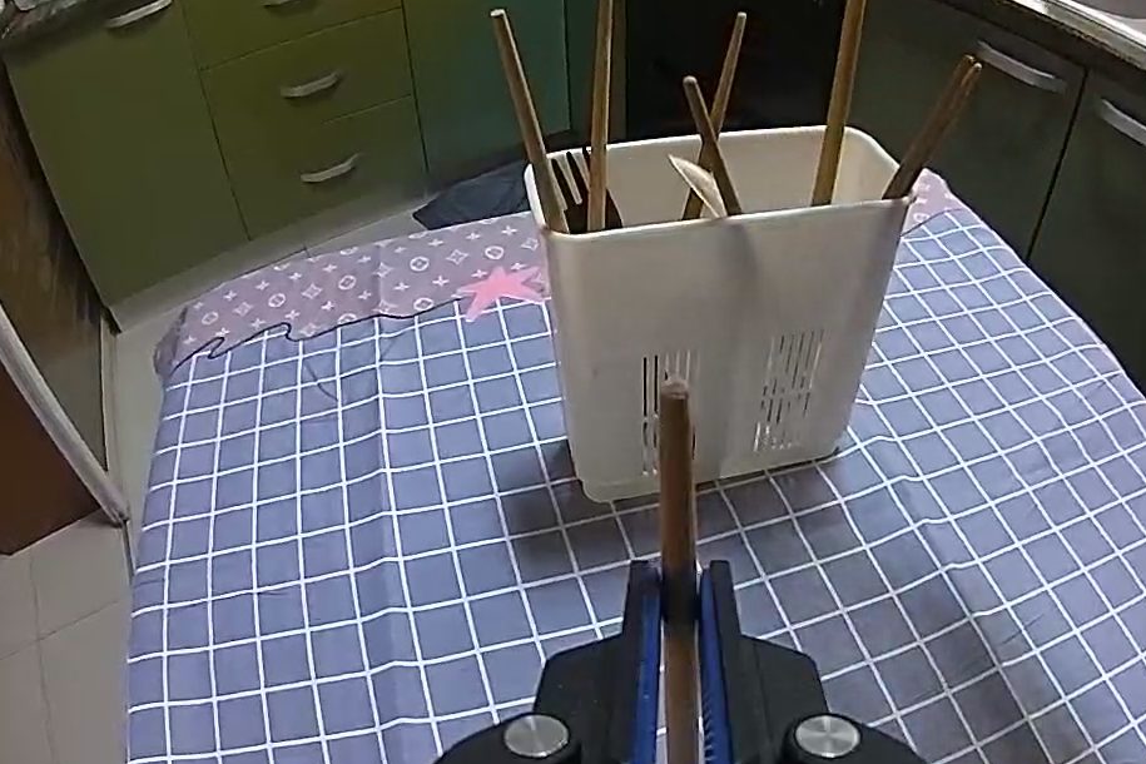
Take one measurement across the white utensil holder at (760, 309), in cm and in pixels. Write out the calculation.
Physical span ≈ 13.6 cm
Edge pixels: (551, 330), (886, 288)
Span in pixels = √((886 - 551)² + (330 - 288)²) = 338 px
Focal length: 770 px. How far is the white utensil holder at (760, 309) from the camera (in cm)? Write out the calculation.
Depth = focal length · physical span / span in pixels = 770 · 13.6 / 338 = 31.0 cm
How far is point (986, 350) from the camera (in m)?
0.456
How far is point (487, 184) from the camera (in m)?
1.882
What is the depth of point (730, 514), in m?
0.367
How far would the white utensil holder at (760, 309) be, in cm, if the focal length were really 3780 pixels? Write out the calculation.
Depth = focal length · physical span / span in pixels = 3780 · 13.6 / 338 = 152.1 cm
